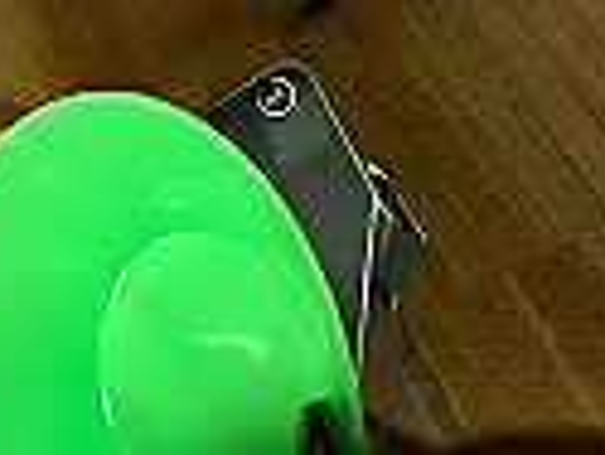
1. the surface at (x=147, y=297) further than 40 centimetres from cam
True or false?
False
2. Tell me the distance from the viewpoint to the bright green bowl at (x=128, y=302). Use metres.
0.18 metres
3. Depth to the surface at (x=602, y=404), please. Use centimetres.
73 centimetres
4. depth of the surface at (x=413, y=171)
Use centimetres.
81 centimetres
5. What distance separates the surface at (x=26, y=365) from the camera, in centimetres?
17 centimetres
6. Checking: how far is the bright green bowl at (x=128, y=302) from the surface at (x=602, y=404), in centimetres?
81 centimetres
